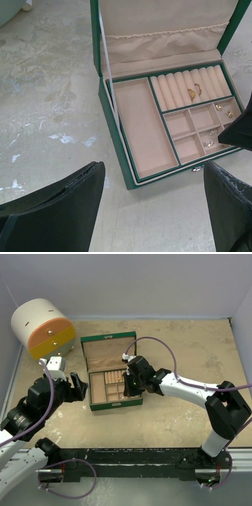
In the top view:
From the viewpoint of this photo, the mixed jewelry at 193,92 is 14.2 inches away.
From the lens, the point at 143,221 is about 13.8 inches away.
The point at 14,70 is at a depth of 15.6 inches.
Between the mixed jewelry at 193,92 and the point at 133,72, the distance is 4.0 inches.
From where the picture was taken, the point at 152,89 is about 14.0 inches away.
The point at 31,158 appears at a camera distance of 14.1 inches.
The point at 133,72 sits 14.1 inches from the camera.
